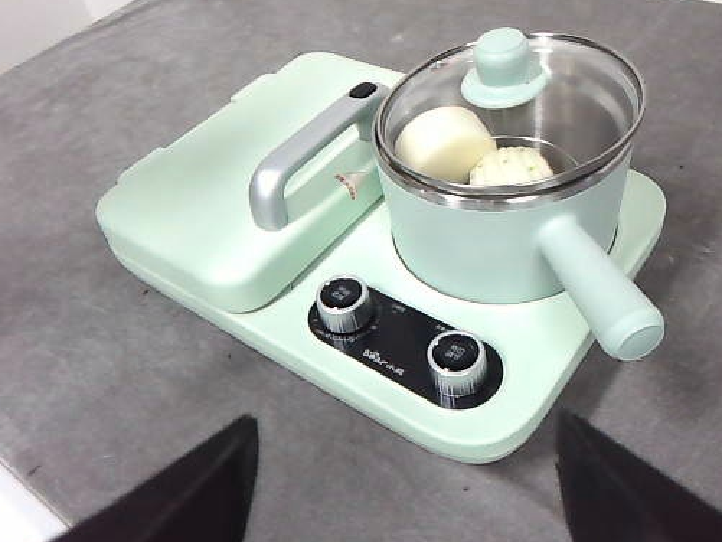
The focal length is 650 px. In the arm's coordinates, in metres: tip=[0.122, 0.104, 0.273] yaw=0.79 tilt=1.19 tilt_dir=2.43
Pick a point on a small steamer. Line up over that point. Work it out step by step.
Small steamer: at (507, 231)
Spot straight below the gripper: below the picture
Error right in the picture ≈ 0.036 m
Error up in the picture ≈ 0.207 m
Picture right, in the arm's axes = (cos(yaw), sin(yaw)) = (cos(0.79), sin(0.79)) = (0.704, 0.710)
Picture up, in the arm's axes = (-sin(yaw), cos(yaw)) = (-0.710, 0.704)
Move = error right * picture right + error up * picture up = 0.036 * (0.704, 0.710) + 0.207 * (-0.710, 0.704) = (-0.122, 0.171) m
Target = tip + move = (0.122, 0.104) + (-0.122, 0.171) = (0.000, 0.275) m
Distance to move = sqrt((-0.122)^2 + 0.171^2) = 0.210 m
Lined up before the move (within 0.02 m)? 0.210 >= 0.02, so no
